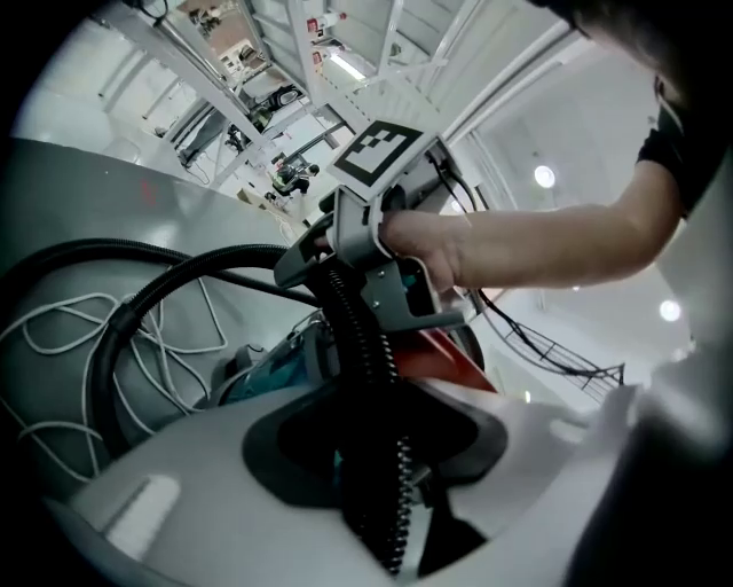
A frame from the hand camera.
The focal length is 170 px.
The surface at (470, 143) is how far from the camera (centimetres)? 348.0
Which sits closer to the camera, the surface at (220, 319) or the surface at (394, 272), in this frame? surface at (394, 272)
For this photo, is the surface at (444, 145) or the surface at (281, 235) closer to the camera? surface at (444, 145)
